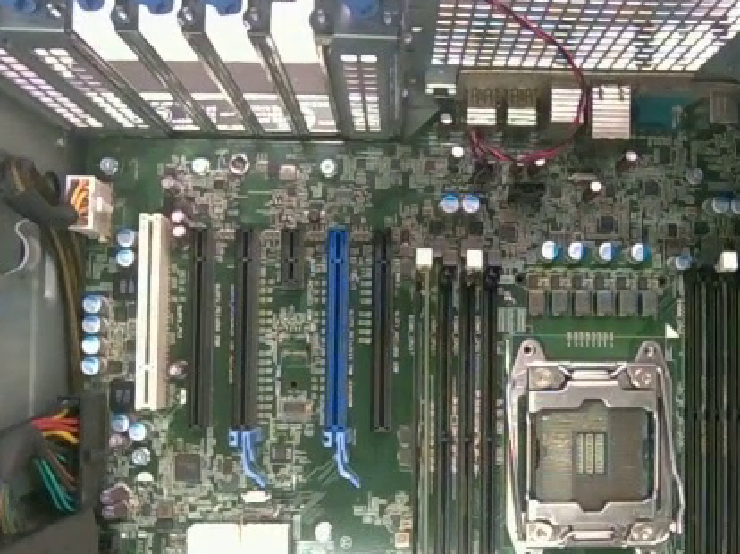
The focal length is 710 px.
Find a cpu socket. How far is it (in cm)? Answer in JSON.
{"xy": [590, 461], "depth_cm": 32.2}
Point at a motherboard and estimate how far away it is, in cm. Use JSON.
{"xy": [376, 358], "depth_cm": 32.3}
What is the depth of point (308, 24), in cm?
21.9
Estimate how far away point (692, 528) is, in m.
0.323
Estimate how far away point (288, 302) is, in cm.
32.4
